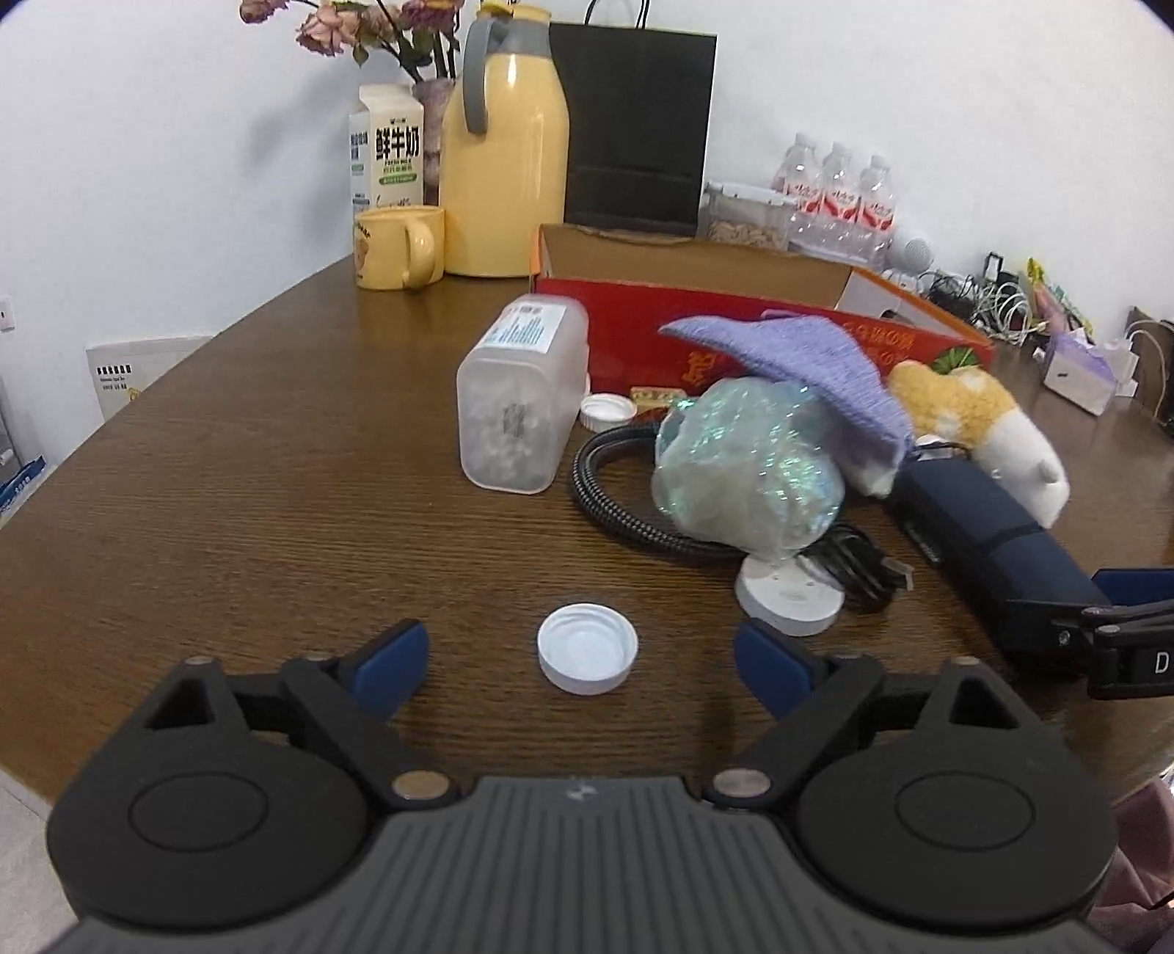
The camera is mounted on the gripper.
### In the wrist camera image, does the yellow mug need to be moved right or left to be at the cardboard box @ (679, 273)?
Right.

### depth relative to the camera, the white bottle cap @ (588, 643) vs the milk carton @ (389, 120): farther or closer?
Closer.

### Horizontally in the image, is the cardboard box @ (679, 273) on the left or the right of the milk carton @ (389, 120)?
Right.

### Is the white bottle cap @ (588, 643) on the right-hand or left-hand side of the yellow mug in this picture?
Right.

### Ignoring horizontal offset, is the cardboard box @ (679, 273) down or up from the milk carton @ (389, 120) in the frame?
Down.

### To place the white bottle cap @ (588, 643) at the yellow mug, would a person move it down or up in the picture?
Up.

